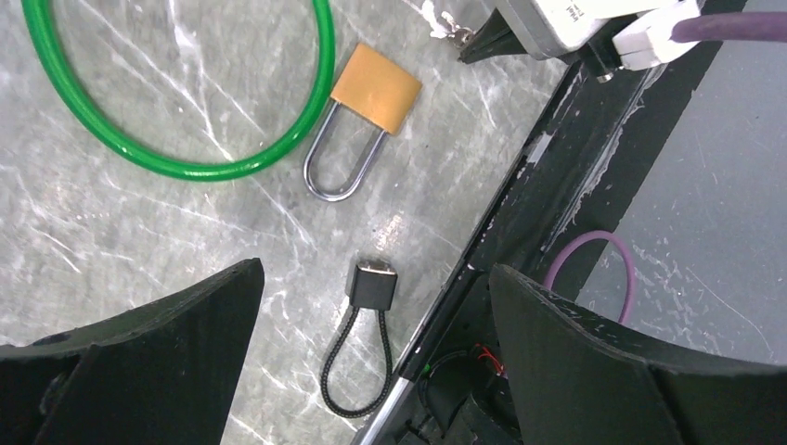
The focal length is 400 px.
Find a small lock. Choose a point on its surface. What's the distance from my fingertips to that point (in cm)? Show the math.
Where the fingertips would meet: pixel (376, 272), depth ≈ 14.9 cm
Small lock: pixel (375, 88), depth ≈ 29.1 cm
Forward = object depth - fingertip depth = 29.1 - 14.9 = 14.2 cm
Right of the fingertips ≈ -0.6 cm
Down from the fingertips ≈ -11.7 cm
Straight-line distance = sqrt(forward^2 + right^2 + down^2) = sqrt(14.2^2 + (-0.6)^2 + (-11.7)^2) = 18.4 cm
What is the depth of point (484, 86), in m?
0.33
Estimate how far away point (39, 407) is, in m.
0.06
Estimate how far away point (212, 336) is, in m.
0.11
